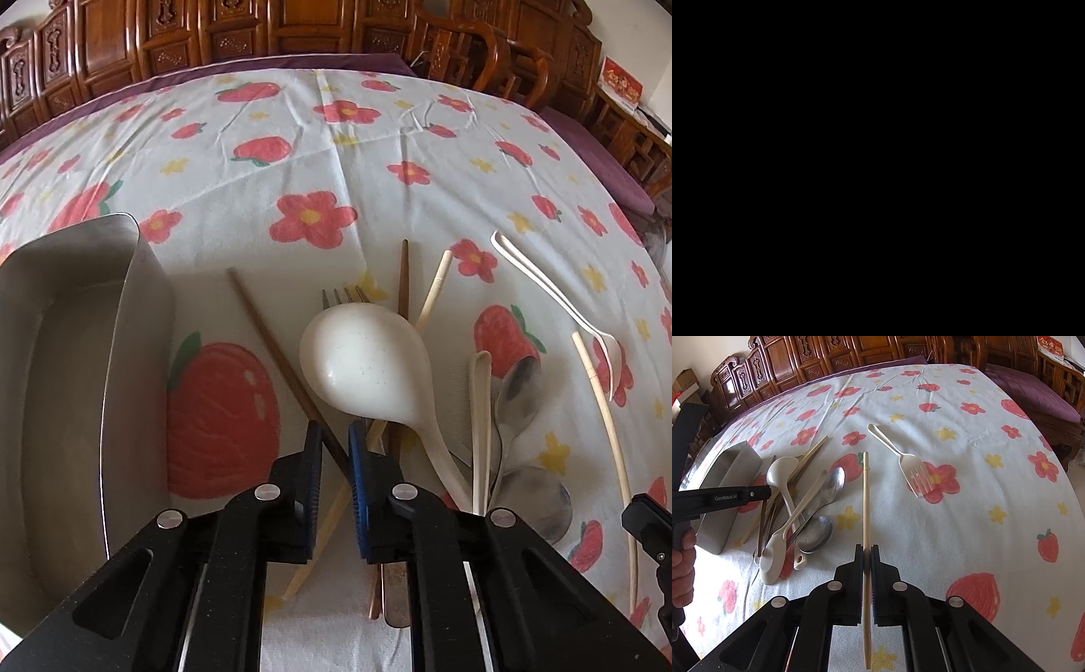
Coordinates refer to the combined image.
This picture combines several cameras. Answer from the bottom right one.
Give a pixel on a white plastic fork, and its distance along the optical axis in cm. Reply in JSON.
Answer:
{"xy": [908, 461], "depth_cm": 17.5}

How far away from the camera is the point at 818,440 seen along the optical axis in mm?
272

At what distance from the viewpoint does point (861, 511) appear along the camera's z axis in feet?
0.59

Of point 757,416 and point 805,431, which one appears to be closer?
point 805,431

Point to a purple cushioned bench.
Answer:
(1037, 390)

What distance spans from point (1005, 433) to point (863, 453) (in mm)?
215

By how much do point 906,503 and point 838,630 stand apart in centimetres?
13.3

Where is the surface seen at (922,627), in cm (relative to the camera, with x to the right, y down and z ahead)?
(1.7, 4.4, 5.2)

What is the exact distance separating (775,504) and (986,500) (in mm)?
248

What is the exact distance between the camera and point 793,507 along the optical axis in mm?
197

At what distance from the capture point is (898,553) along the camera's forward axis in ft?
0.49

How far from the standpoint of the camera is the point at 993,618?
3.93 inches

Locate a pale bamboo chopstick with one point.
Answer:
[866, 496]

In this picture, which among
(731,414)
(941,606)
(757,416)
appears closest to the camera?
(941,606)

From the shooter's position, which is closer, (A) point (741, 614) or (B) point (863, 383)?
(A) point (741, 614)

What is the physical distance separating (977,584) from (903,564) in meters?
0.07

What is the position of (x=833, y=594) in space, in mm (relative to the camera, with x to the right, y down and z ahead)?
(-20, 40, 71)

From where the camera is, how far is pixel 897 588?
0.08m

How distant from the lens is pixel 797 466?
21.7cm

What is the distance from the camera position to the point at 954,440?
210mm
